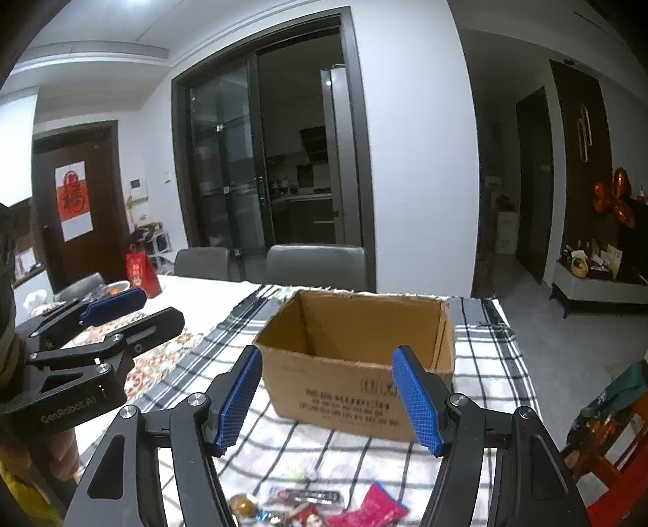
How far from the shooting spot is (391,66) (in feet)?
3.389

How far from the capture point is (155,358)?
480mm

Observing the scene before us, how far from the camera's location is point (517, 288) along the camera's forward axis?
78.17 inches

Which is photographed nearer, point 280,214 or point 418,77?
point 418,77

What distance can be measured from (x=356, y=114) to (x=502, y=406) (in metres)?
1.399

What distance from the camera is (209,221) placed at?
196.5 cm

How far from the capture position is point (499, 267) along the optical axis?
2.476 m

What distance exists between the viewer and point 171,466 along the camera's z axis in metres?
0.228

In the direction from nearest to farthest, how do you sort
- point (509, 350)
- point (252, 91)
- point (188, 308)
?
point (509, 350) → point (188, 308) → point (252, 91)

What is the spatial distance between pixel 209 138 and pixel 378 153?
1.319m

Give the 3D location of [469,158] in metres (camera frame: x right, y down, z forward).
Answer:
(0.747, -0.561, 1.086)

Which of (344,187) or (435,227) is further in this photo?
(344,187)

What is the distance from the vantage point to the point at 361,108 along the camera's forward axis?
1190 millimetres

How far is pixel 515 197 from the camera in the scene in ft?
8.440

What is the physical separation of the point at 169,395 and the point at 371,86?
1526 millimetres

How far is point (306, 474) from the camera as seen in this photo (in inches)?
9.21

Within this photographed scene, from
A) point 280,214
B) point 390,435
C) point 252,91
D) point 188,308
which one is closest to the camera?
point 390,435

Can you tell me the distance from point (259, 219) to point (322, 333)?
1.516 m

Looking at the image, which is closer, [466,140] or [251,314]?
[251,314]

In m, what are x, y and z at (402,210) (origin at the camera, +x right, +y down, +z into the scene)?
(0.426, -0.290, 1.320)

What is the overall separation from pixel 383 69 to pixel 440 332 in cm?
137.7

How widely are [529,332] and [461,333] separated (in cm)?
153.7

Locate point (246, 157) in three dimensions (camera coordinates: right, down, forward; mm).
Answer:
(-552, -762, 1644)
